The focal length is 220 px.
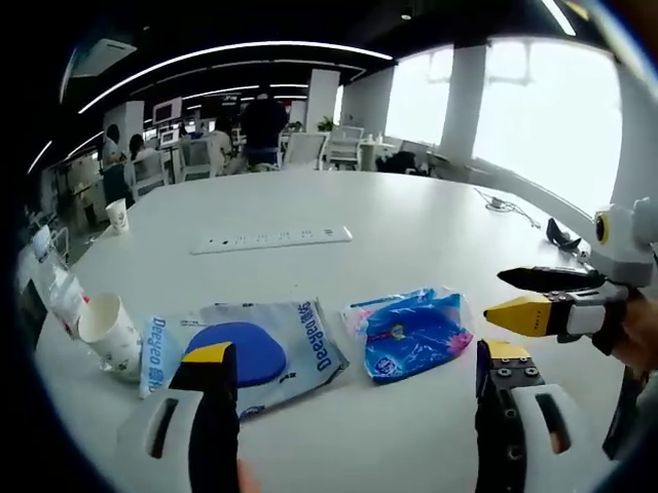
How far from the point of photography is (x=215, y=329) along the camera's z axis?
190 mm

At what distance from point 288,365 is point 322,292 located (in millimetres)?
118

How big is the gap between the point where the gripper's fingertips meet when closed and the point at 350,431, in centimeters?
10.0

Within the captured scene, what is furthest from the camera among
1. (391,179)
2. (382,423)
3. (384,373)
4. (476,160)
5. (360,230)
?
(476,160)

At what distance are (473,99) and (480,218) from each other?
92.27 inches

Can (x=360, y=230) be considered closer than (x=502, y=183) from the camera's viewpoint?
Yes

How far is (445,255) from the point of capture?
39.4cm

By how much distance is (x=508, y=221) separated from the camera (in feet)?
2.154

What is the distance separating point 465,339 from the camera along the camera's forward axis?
210 millimetres

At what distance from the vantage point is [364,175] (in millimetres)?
884

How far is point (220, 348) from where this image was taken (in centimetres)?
8.8

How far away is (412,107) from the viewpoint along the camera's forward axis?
2937 millimetres

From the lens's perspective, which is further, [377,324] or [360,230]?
[360,230]

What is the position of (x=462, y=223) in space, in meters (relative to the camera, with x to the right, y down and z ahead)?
(0.320, -0.083, 0.552)

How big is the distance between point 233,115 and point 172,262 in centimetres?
300.4

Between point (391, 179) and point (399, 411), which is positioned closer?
point (399, 411)

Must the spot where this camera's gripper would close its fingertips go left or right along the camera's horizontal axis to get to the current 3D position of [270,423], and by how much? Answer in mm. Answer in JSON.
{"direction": "left", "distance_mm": 63}

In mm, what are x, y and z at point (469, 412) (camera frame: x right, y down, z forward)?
(119, 157, 146)

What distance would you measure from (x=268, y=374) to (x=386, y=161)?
256.3 cm

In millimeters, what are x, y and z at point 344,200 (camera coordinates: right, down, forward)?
(-10, -142, 584)

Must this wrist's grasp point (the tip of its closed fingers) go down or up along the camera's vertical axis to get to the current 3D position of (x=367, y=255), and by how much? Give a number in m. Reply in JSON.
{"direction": "up", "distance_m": 0.046}

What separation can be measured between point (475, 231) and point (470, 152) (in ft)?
7.265

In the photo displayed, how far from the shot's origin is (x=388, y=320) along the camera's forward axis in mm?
207

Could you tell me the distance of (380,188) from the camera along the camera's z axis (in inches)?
28.99

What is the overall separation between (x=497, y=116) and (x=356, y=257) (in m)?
2.493

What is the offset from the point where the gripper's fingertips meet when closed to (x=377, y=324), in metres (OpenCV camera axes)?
(0.030, 0.017, 0.072)

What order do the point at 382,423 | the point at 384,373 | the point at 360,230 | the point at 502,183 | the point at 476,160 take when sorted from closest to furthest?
the point at 382,423
the point at 384,373
the point at 360,230
the point at 502,183
the point at 476,160
